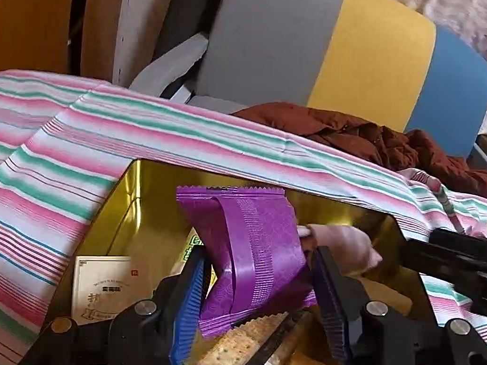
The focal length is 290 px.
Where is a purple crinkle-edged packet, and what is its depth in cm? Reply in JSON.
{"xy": [247, 229], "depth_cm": 11.1}
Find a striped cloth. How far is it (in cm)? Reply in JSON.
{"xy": [24, 187], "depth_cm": 23.5}
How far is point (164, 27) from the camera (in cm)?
94.1
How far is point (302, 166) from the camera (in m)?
0.40
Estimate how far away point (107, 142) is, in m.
0.33
